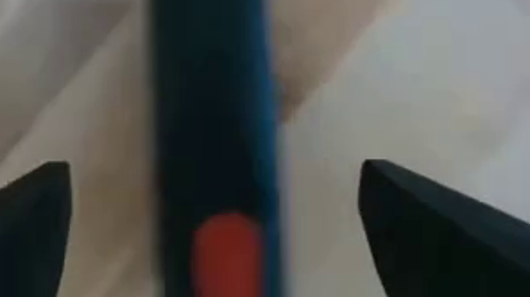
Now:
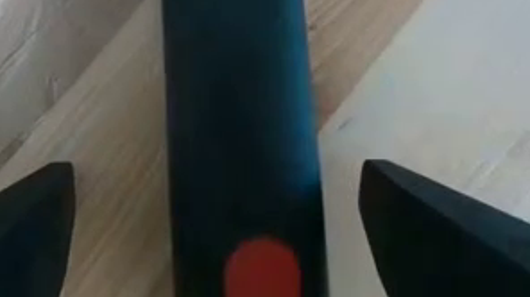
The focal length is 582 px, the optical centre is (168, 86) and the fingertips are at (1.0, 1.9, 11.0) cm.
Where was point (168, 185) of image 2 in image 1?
[153, 169]
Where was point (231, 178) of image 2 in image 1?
[204, 161]
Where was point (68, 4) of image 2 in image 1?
[70, 8]
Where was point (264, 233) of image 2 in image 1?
[231, 209]
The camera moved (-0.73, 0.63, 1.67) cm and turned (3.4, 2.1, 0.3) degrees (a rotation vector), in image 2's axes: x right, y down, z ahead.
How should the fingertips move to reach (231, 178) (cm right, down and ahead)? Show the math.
In image 1: (204, 161)
Lens distortion: small
With the camera's turn undone = (204, 161) rotated by (-3.4, -2.1, -0.3) degrees = (183, 196)
Shift in x = 183 - 231 = -48 px
Pixels from centre = 183 - 168 = 15 px
Depth = (focal length * move right - pixels from centre * move ahead) / shift = (582 * (-0.73) - 15 * 1.67) / (-48) = (-424.86 - 25.05) / (-48) = -449.91 / (-48) = 9.4 cm
Right of the camera = (x - centre x) * depth / focal length = (231 - 168) * 9.4 / 582 = 1.0 cm
Down from the camera = (y - centre y) * depth / focal length = (178 - 86) * 9.4 / 582 = 1.5 cm
Offset = (right, down, depth) - fingertips = (1.0, 1.5, 9.4) - (1.0, 1.9, 11.0) = (0.0, -0.4, -1.6) cm
Would the fingertips close on that exact spot? yes
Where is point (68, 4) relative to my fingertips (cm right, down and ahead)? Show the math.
In image 1: (70, 8)
Lens distortion: small
With the camera's turn undone = (70, 8) rotated by (-3.4, -2.1, -0.3) degrees = (48, 43)
Shift in y = 43 - 4 = 39 px
Pixels from centre = 43 - 86 = -43 px
Depth = (focal length * move down - pixels from centre * move ahead) / shift = (582 * 0.63 - (-43) * 1.67) / 39 = (366.66 - (-71.81)) / 39 = 438.47 / 39 = 11.2 cm
Right of the camera = (x - centre x) * depth / focal length = (68 - 168) * 11.2 / 582 = -1.9 cm
Down from the camera = (y - centre y) * depth / focal length = (4 - 86) * 11.2 / 582 = -1.6 cm
Offset = (right, down, depth) - fingertips = (-1.9, -1.6, 11.2) - (1.0, 1.9, 11.0) = (-2.9, -3.5, 0.2) cm
Would the fingertips close on that exact spot? no
